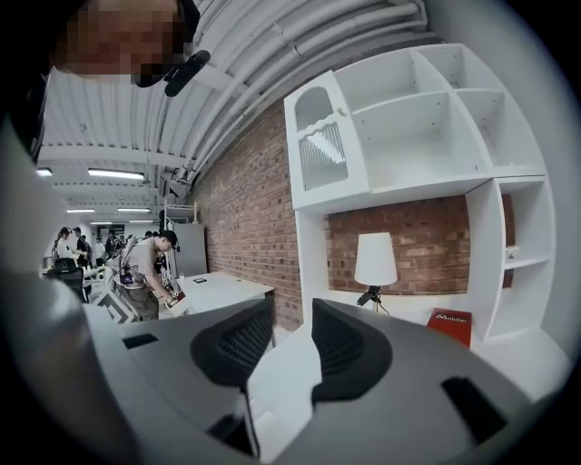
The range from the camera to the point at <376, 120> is 41 cm.
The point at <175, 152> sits 199 cm from the camera.
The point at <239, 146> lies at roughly 152 cm from the camera.
